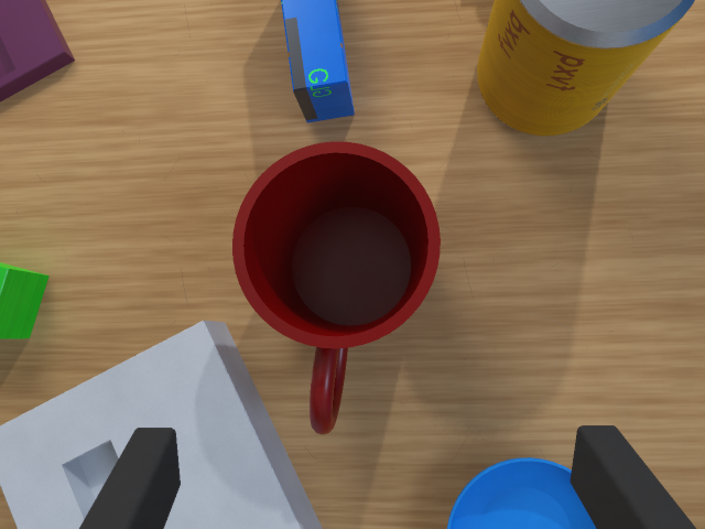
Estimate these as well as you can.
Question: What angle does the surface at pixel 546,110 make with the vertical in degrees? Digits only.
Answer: 0

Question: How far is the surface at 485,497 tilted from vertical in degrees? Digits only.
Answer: 65

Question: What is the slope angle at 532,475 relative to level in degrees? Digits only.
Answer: 30

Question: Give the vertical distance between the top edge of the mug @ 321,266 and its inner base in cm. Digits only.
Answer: 8

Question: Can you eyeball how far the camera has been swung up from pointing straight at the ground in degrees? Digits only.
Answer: 8

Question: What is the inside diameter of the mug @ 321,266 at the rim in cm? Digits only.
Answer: 8

